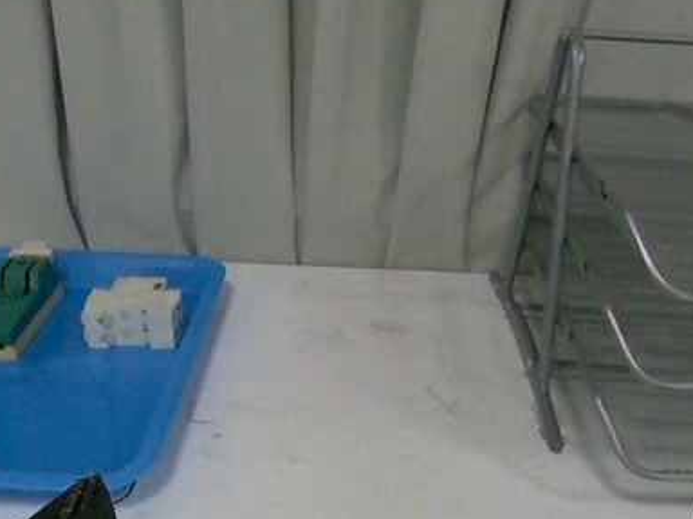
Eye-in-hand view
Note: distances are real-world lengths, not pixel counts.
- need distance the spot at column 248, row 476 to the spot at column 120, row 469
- 8.7 cm
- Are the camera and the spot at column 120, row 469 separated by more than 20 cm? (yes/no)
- yes
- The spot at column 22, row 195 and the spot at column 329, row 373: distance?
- 36.6 cm
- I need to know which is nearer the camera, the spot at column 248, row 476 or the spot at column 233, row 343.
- the spot at column 248, row 476
